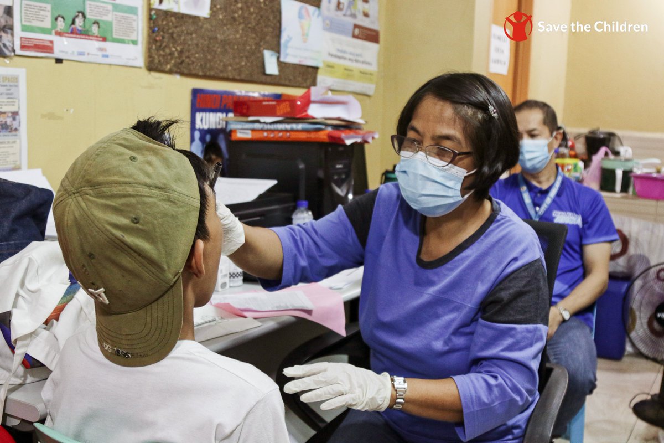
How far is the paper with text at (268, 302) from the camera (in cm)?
162.5
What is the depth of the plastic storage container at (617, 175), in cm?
342.2
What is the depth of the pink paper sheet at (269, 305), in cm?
159.4
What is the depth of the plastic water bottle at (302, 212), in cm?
204.6
